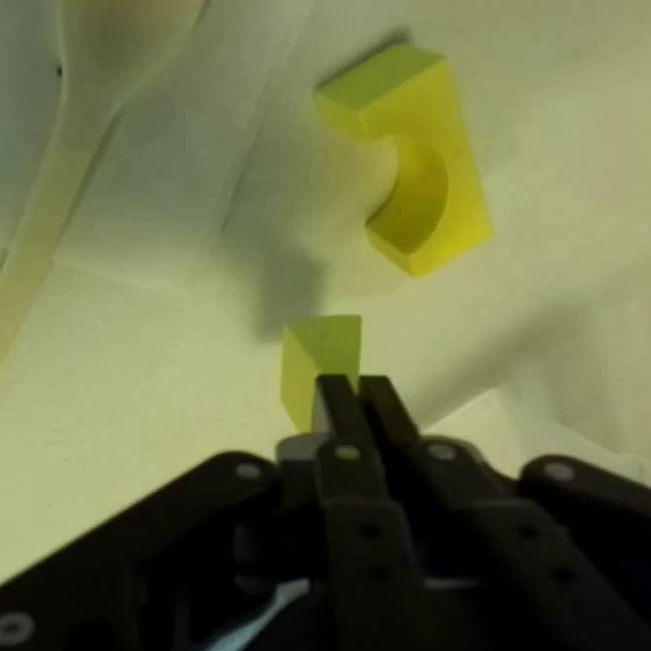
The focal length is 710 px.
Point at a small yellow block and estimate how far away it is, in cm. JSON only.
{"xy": [390, 99], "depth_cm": 19.4}
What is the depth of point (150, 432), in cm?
26.0
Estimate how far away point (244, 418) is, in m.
0.27
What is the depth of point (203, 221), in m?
0.23
